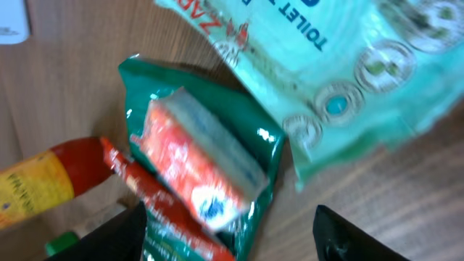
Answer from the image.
> Should the camera pan left to bring the sriracha bottle located at (47, 180) to the centre of the shot?
A) yes
B) no
A
> Does the green lid located at (68, 238) lie within pixel columns 0 to width / 2?
A) no
B) yes
B
> To pan the camera from the green foil pouch located at (152, 80) toward the sriracha bottle located at (47, 180), which way should it turn, left or right?
A) left
B) right
A
> Knock the green lid located at (68, 238) into the green foil pouch located at (152, 80): which way does the green foil pouch located at (152, 80) go on camera, left or right?
A) left
B) right
B
